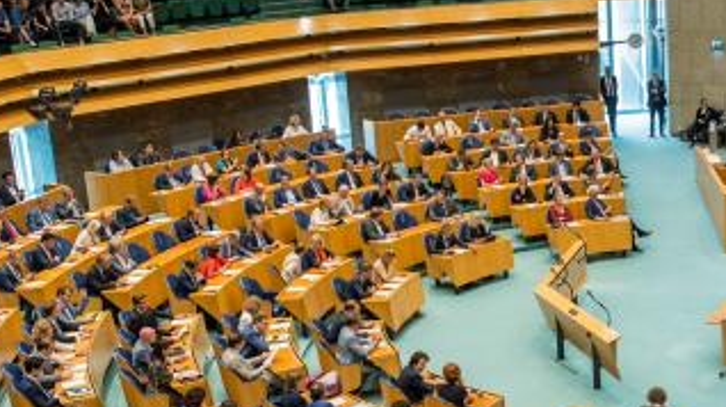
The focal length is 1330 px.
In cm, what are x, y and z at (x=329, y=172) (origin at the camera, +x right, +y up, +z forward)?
(-57, 53, 2312)

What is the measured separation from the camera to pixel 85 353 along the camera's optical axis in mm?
14131

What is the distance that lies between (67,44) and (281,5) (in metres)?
6.04

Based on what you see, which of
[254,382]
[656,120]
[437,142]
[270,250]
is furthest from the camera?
[656,120]

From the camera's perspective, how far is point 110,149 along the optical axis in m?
25.3

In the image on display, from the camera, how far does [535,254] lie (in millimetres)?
20161

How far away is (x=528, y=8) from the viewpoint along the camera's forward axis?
28.4m

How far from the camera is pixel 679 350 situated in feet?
49.0

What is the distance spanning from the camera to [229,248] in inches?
713

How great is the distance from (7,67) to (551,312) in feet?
36.4

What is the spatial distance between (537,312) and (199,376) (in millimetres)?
5183

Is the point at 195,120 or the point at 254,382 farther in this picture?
the point at 195,120

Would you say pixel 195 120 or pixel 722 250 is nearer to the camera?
pixel 722 250

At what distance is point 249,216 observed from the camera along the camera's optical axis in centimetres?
2088

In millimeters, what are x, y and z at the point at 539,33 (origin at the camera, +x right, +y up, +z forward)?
(3788, 3630, 28493)

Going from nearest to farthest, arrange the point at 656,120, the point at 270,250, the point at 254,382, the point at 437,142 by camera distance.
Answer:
the point at 254,382 → the point at 270,250 → the point at 437,142 → the point at 656,120

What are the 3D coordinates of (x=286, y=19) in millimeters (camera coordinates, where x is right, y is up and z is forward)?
(-1532, 3694, 27103)

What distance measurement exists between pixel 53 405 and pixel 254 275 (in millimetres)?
4952

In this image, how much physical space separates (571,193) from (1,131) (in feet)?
29.9

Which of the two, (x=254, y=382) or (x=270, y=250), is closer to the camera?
(x=254, y=382)

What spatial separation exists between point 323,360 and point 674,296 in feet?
17.2

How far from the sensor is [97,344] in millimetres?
14720

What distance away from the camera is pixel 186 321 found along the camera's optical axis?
50.1ft
